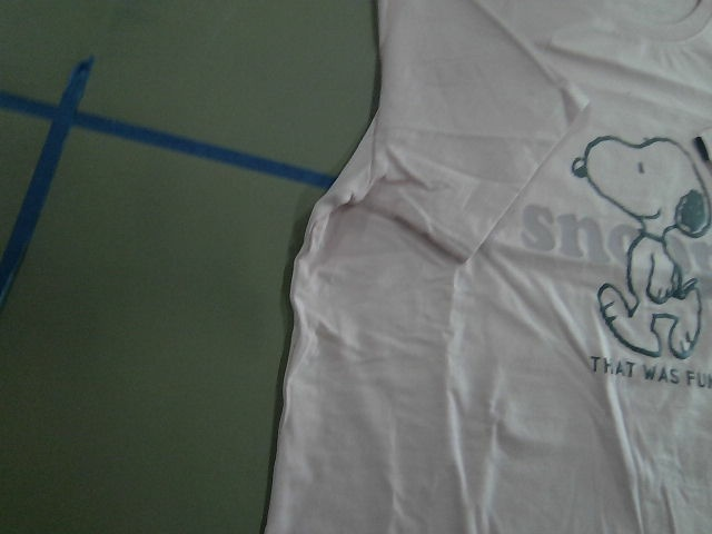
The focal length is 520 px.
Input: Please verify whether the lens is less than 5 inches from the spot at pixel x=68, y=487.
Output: no
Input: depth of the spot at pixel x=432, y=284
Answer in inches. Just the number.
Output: 12.7
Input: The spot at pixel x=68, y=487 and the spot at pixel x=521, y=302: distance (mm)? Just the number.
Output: 275
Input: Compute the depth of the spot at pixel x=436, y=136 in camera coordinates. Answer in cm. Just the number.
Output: 34.6
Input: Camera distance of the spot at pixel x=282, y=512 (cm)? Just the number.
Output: 27.4
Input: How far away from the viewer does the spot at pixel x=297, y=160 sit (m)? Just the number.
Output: 0.319
